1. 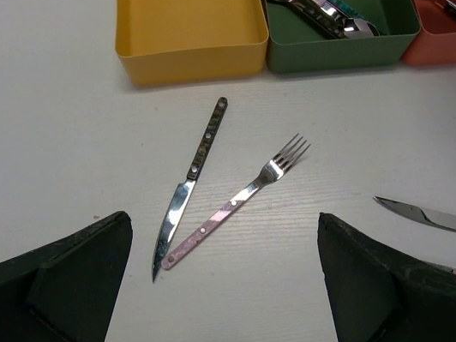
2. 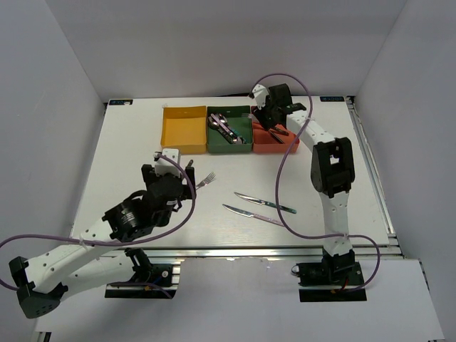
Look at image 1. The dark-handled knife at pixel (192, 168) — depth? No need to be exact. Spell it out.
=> Three hundred ninety-seven millimetres
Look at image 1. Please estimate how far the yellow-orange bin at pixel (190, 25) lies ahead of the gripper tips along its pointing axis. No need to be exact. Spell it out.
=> Three hundred eighty-eight millimetres
